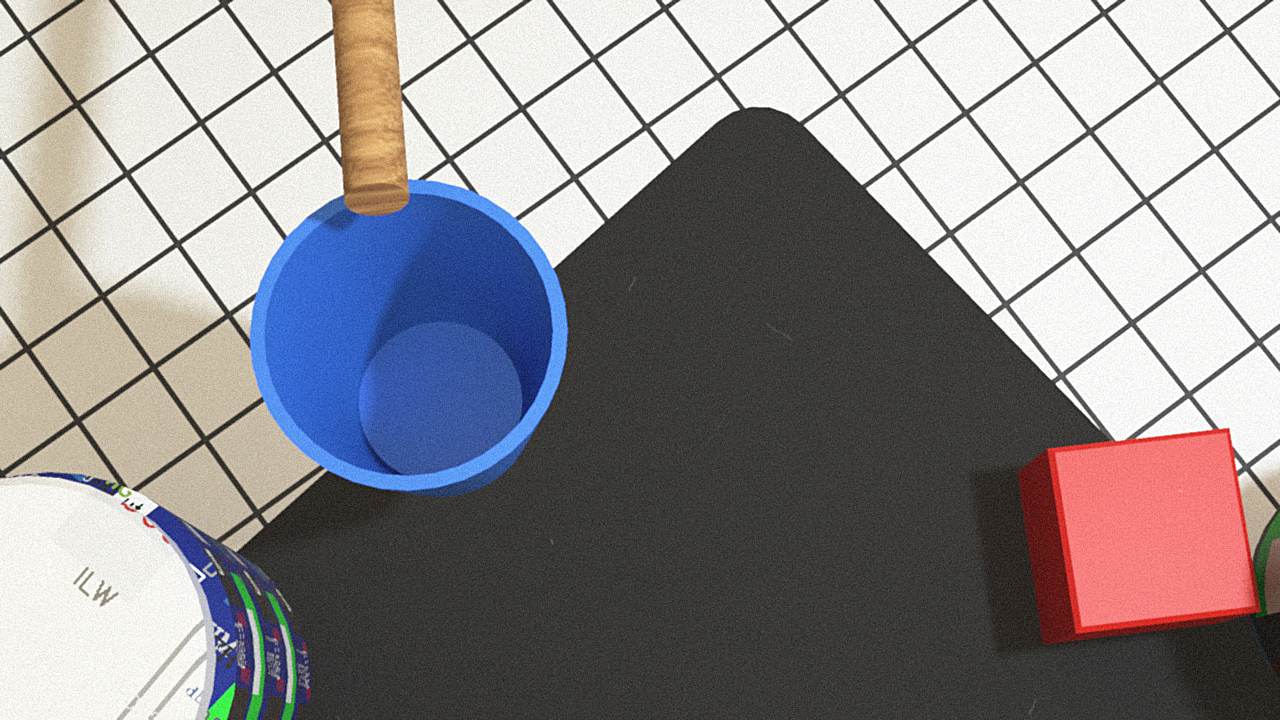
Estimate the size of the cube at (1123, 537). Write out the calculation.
True size ≈ 6.0 cm
Edges: (1029, 551), (1244, 519)
Apparent size = √((1244 - 1029)² + (551 - 519)²) = 217 px
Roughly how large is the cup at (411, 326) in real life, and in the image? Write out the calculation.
True size ≈ 6.5 cm
Edges: (346, 477), (471, 191)
Apparent size = √((471 - 346)² + (477 - 191)²) = 312 px
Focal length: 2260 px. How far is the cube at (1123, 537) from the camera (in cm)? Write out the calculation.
Depth = focal length × true size / apparent size = 2260 × 6.0 / 217 = 62.5 cm
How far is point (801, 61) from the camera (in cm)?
64.3
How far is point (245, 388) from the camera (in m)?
0.62
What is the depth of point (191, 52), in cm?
64.2
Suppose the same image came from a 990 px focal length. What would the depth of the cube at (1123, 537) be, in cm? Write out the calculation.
Depth = focal length × true size / apparent size = 990 × 6.0 / 217 = 27.4 cm
